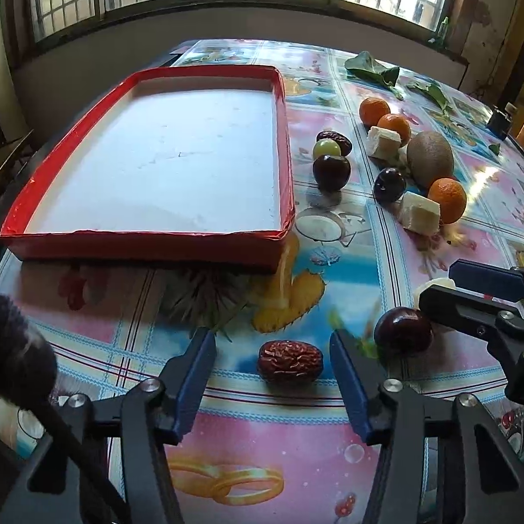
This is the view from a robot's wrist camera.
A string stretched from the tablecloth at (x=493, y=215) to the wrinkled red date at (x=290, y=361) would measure 26.0 centimeters.
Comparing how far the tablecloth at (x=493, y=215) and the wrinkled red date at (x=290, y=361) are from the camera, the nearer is the wrinkled red date.
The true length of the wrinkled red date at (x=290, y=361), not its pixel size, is 2.9 centimeters.
